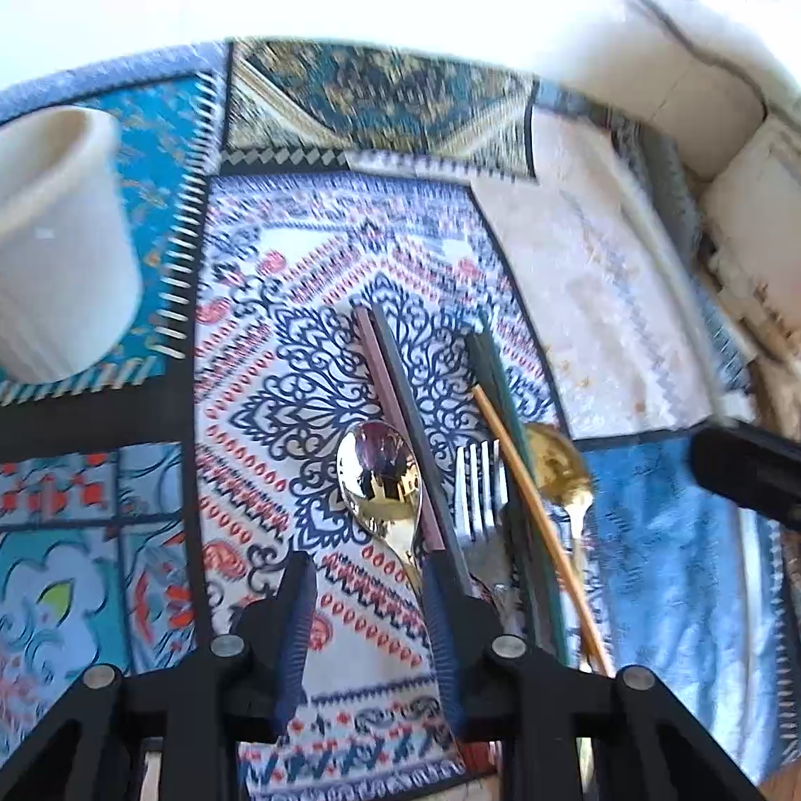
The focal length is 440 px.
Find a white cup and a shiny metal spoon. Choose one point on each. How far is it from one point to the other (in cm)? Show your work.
White cup: pixel (27, 240), depth: about 8.8 cm
Shiny metal spoon: pixel (377, 470), depth: about 16.9 cm
Offset in the image plane: about 12.8 cm
Depth offset = 16.9 - 8.8 = 8.1 cm
Straight-line distance = sqrt(offset in the image plane^2 + depth offset^2) = sqrt(12.8^2 + 8.1^2) = 15.1 cm
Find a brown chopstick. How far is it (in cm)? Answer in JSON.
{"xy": [593, 643], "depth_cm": 15.8}
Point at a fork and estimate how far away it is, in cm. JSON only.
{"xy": [479, 470], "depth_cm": 18.3}
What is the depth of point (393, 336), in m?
0.199
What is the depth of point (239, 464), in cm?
16.4
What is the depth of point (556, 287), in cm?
23.9
